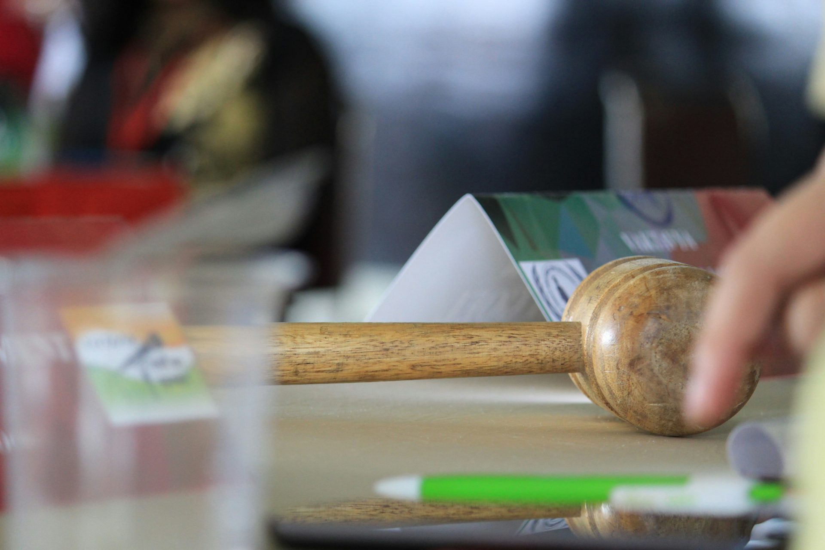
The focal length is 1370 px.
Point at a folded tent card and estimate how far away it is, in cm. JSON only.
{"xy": [552, 248], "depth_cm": 62.4}
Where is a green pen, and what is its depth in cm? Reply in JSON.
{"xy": [593, 491], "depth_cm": 43.2}
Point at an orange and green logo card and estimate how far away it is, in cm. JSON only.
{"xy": [138, 363], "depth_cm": 37.7}
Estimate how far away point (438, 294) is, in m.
0.64
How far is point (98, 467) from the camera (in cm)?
36.7
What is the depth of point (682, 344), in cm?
51.5
